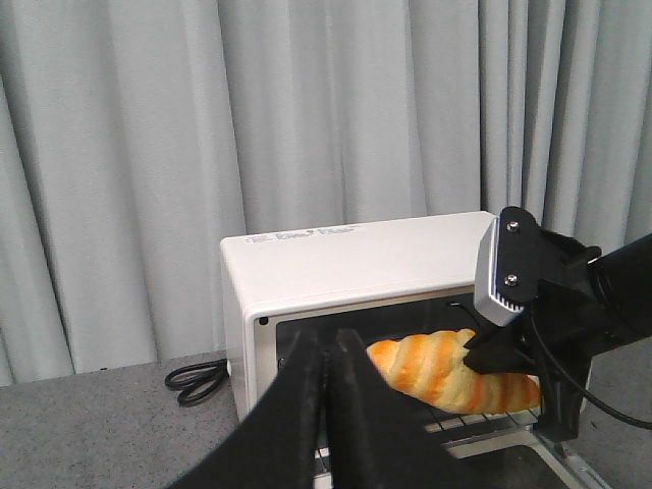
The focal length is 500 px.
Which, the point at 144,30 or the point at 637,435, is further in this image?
the point at 144,30

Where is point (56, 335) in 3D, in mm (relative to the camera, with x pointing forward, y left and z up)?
(656, 349, -144)

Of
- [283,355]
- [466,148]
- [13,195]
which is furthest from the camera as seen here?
[466,148]

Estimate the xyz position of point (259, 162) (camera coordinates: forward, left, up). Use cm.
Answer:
(70.2, 9.4, 8.6)

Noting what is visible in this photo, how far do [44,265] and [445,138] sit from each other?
0.589 meters

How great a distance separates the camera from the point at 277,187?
2.336 feet

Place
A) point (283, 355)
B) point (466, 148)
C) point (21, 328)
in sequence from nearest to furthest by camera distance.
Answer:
point (283, 355)
point (21, 328)
point (466, 148)

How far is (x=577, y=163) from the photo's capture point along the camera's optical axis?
2.728 ft

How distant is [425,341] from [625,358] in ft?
1.399

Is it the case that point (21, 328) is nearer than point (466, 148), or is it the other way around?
point (21, 328)

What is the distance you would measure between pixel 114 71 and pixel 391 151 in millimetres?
372

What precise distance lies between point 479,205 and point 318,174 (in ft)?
0.926

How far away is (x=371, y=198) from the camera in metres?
0.740

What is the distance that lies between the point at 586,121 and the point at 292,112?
48.8 cm

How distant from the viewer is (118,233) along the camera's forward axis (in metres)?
0.645

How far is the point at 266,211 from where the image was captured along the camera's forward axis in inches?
28.48

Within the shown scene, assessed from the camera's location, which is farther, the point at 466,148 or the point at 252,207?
the point at 466,148

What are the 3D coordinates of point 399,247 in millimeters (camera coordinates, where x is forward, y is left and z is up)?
(538, -79, -24)

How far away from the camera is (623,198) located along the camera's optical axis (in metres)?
0.880

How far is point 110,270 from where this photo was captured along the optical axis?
0.652 m

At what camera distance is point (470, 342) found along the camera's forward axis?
1.309 feet

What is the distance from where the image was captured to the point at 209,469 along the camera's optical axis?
6.2 centimetres

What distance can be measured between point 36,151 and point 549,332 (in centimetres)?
57.6
